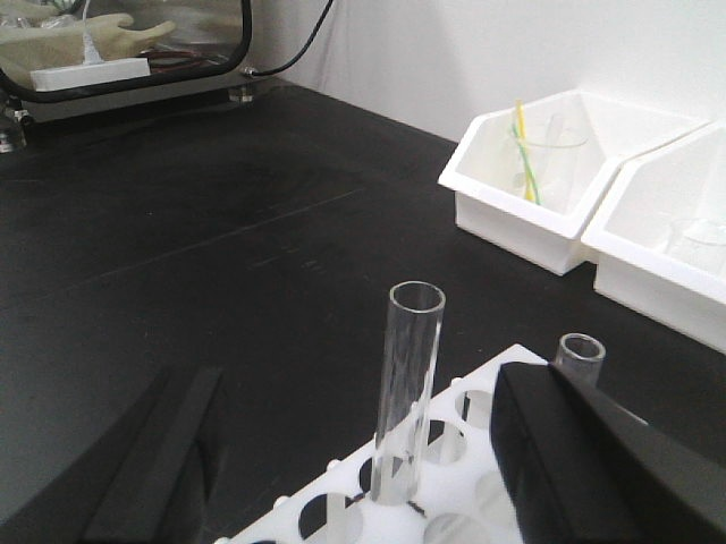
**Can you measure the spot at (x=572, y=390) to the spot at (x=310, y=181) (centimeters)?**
66.3

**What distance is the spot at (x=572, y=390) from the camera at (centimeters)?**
9.8

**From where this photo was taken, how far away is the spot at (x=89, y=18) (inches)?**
36.6

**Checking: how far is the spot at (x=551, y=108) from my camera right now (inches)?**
25.6

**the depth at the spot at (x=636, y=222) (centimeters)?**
49.7

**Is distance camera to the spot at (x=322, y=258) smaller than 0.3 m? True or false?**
false

